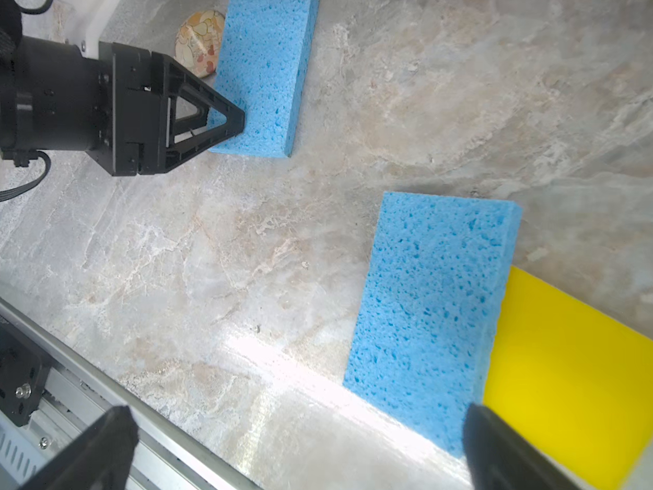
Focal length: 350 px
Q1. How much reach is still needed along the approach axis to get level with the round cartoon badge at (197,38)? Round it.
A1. 29 centimetres from the fingertips.

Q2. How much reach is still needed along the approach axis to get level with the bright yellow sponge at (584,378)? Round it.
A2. 6 centimetres from the fingertips.

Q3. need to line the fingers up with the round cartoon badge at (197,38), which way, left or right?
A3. Left, I think.

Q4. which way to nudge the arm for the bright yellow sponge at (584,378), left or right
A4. Looks like right.

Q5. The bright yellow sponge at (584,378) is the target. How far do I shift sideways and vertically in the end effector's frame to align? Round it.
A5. Move the gripper 14 centimetres to the right and 5 centimetres down.

